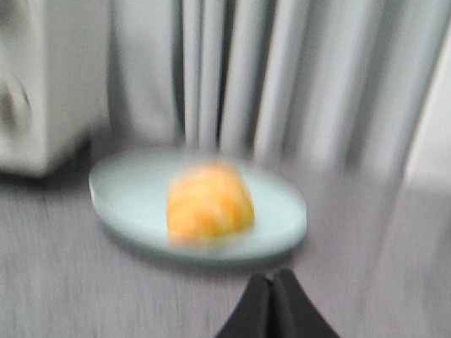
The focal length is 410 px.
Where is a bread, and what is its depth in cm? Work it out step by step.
Position in the image: (210, 202)
Edge pixels: (166, 213), (249, 190)
Apparent size = sqrt((249 - 166)^2 + (213 - 190)^2) = 86 px
Physical size ≈ 8.2 cm
Depth = focal length * physical size / apparent size = 410 * 8.2 / 86 = 39.1 cm
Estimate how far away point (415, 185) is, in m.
0.731
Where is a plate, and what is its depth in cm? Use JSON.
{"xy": [279, 220], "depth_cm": 43.9}
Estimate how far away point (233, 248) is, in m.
0.373
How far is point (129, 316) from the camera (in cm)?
27.0
